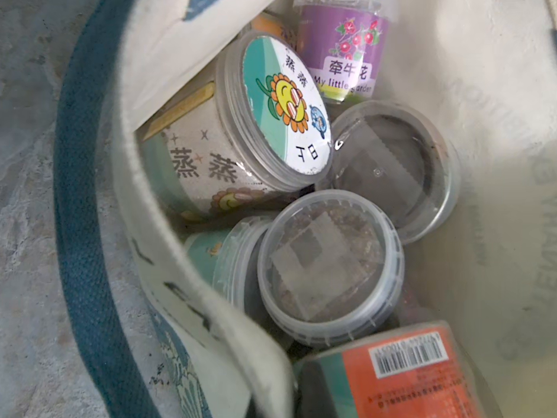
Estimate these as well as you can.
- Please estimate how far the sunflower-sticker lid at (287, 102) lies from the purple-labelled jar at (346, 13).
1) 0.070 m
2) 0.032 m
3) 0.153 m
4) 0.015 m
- 1)
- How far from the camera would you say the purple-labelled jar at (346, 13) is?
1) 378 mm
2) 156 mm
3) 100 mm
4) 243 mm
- 4)
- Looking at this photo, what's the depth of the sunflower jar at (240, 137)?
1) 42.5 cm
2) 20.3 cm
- 2)
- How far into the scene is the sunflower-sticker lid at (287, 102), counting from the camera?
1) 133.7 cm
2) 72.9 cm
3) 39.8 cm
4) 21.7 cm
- 4)
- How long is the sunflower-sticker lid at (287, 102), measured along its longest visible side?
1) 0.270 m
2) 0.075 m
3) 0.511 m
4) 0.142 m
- 2)
